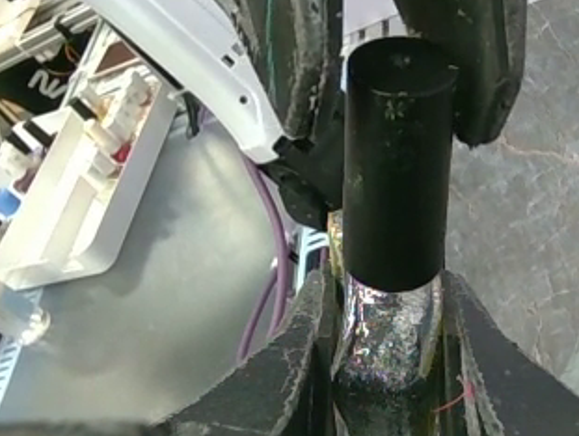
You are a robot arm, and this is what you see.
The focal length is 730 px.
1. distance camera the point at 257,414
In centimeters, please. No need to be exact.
8 cm
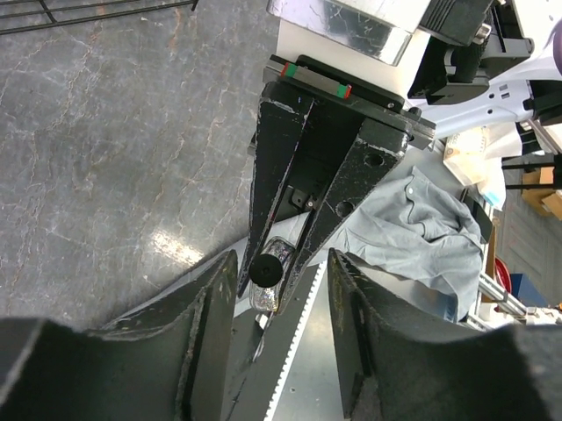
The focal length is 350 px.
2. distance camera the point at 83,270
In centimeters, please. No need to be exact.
41 cm
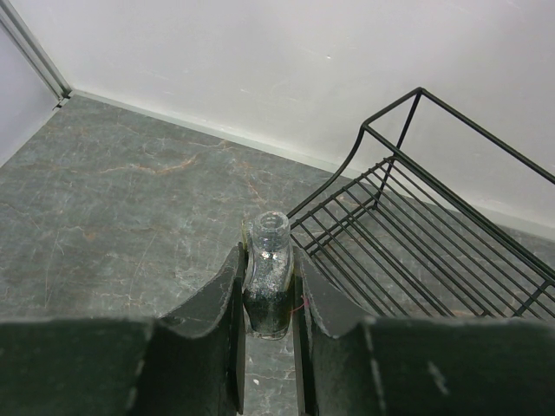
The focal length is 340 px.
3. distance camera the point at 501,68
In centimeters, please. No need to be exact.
38 cm
